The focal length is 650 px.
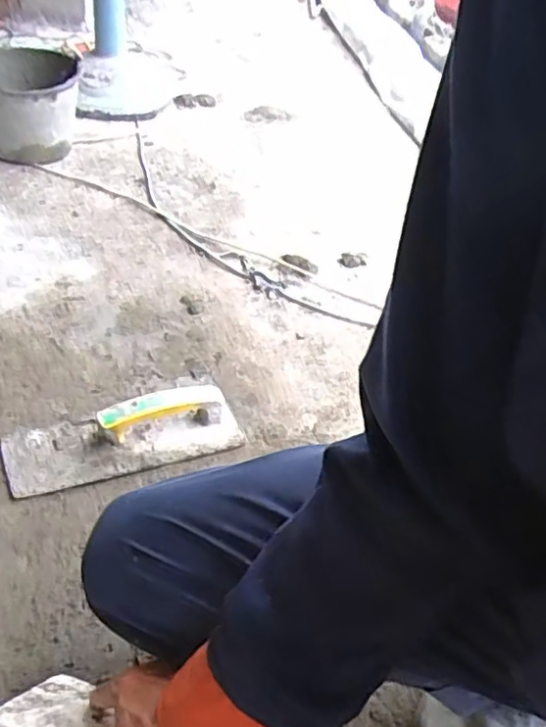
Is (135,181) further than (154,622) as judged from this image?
Yes

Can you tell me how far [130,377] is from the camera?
0.918 metres

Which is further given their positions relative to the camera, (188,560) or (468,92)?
(188,560)

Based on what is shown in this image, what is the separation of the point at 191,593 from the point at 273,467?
0.109m

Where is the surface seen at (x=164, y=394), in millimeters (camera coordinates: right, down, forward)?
(-137, 39, 804)

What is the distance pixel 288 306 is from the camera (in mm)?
1094

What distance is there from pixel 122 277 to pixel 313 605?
33.89 inches

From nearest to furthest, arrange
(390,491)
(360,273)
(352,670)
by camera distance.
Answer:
1. (390,491)
2. (352,670)
3. (360,273)

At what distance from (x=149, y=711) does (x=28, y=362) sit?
2.062 feet

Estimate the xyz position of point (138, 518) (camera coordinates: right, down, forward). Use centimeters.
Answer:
(-10.0, 11.6, 47.1)

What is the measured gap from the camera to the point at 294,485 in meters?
0.460

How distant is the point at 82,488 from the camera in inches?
29.71

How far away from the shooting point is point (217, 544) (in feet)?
1.468

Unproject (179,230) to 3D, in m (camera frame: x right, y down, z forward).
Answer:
(-0.179, -0.252, 1.250)

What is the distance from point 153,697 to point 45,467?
1.305 feet

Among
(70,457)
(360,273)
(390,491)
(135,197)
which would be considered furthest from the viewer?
(135,197)

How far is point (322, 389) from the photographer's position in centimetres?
94.2

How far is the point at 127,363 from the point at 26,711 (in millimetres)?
536

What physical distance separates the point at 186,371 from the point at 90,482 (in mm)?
244

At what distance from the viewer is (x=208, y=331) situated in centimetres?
103.7

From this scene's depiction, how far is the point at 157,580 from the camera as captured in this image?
1.471 ft

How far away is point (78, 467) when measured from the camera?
768 millimetres

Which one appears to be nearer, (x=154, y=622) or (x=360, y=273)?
(x=154, y=622)
